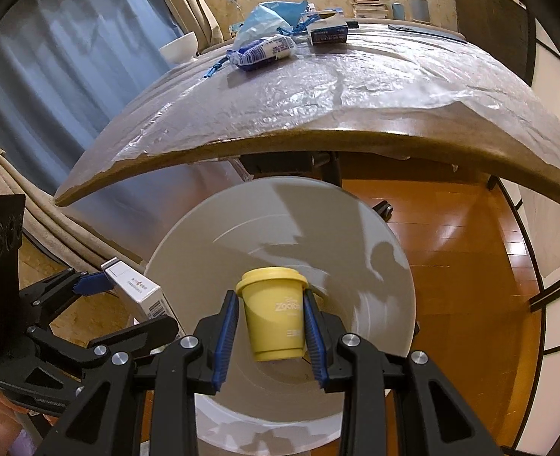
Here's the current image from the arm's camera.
- If you measured straight from the point at (345, 345) to the blue-and-white wrapped packet near (266, 51) with a ruler, what would you get (mm)?
- 252mm
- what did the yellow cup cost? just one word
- unknown
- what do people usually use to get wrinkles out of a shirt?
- a clothes iron
- Compute the depth of the blue-and-white wrapped packet near (266, 51) in camera coordinates. [mm]
- 187mm
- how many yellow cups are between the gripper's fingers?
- there's one yellow cup between them.
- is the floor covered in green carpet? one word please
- no
- From this vantage point, how far off is the point at (433, 246) (mm)?
- 855mm
